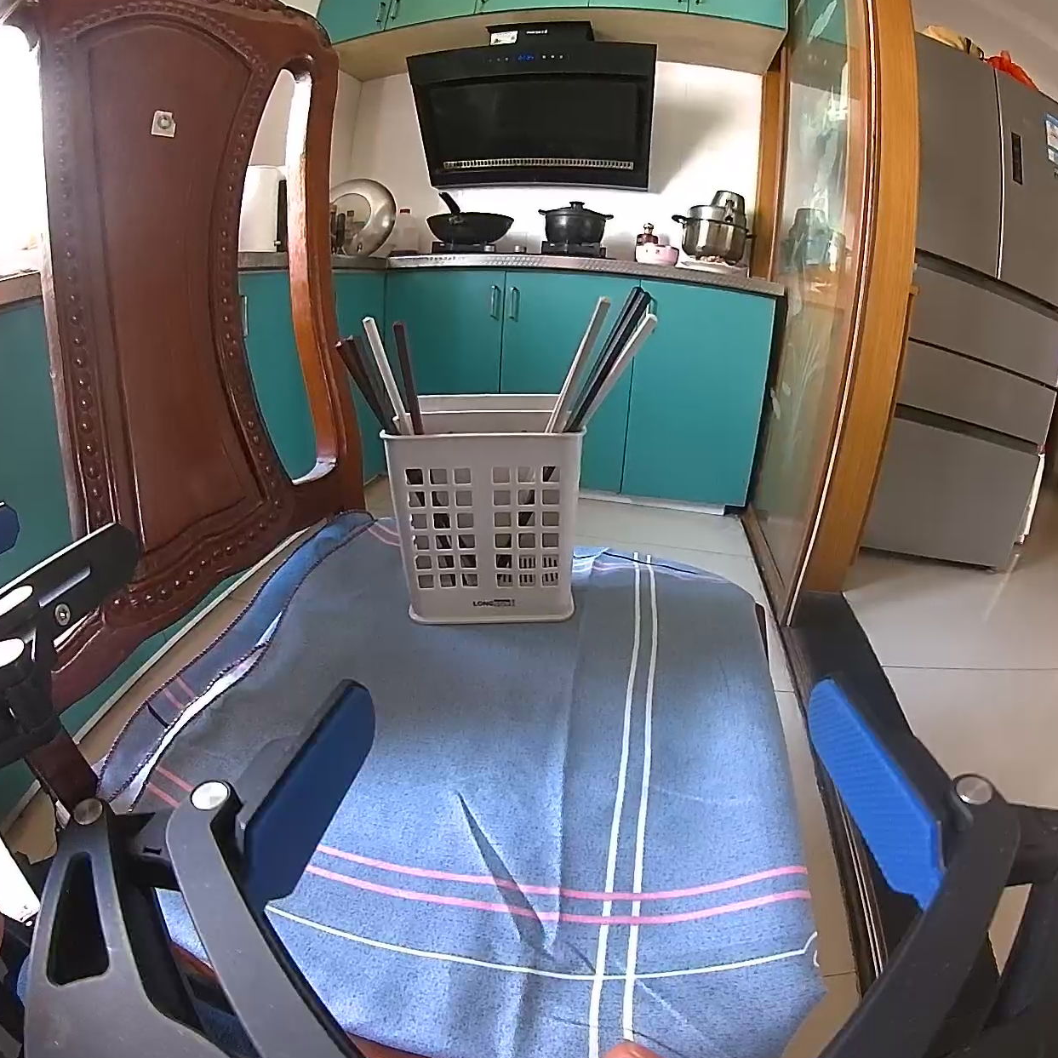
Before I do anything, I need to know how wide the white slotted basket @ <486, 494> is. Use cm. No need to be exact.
Approx. 13 cm
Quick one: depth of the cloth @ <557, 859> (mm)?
Approx. 225 mm
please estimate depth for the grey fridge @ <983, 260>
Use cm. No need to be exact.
Approx. 112 cm
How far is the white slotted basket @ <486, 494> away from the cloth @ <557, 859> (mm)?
Approx. 246 mm
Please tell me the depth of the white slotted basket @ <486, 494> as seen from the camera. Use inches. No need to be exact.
Approx. 15 in
